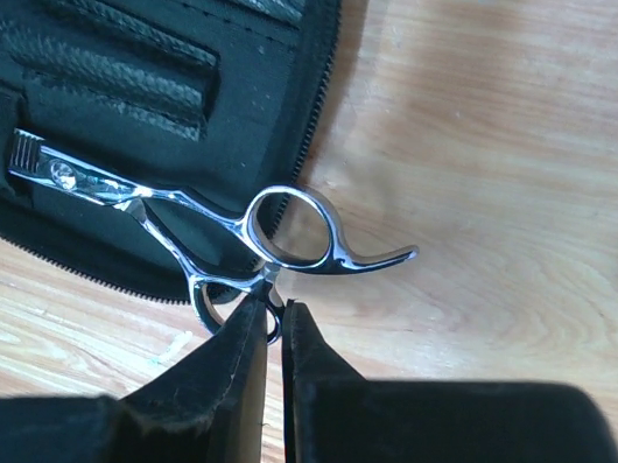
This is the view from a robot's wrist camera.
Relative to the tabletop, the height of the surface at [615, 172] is 0.0 centimetres.
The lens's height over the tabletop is 11.7 centimetres.
